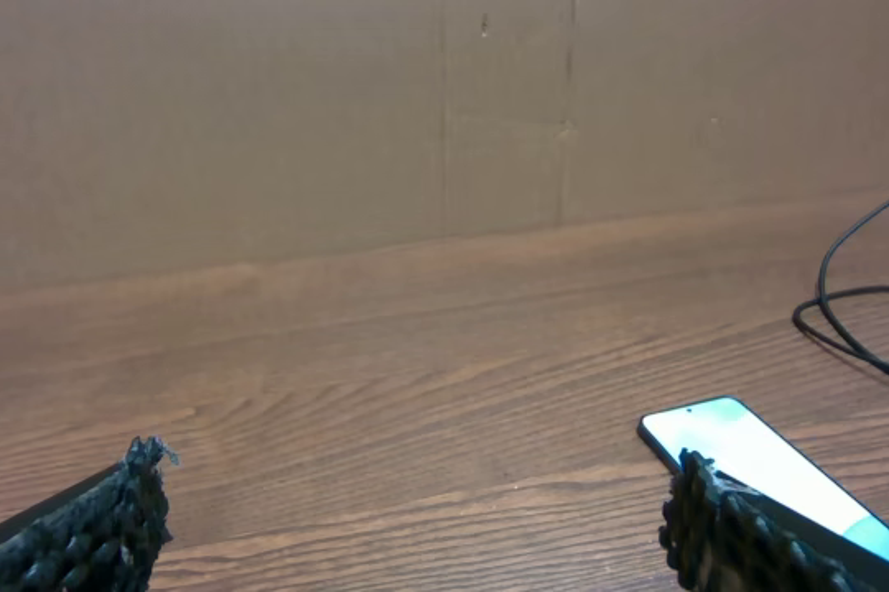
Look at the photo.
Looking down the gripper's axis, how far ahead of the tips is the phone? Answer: 197 millimeters.
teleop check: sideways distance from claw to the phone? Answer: Right by 184 millimeters.
